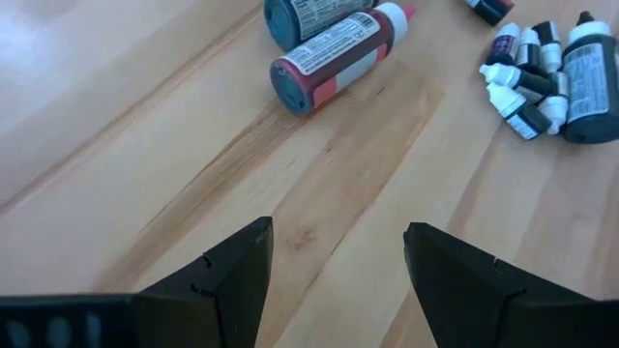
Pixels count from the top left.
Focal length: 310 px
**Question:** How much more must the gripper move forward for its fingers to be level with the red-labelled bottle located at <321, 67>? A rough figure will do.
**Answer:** Around 3 inches.

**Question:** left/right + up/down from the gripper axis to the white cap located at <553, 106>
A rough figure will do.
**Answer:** Right: 6 inches, up: 1 inch.

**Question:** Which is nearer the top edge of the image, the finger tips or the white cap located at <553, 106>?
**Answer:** The white cap located at <553, 106> is nearer the top of the image than the finger tips.

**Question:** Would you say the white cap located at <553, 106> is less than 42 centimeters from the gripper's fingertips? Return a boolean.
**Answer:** True

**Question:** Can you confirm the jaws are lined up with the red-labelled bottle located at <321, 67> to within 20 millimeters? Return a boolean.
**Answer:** False

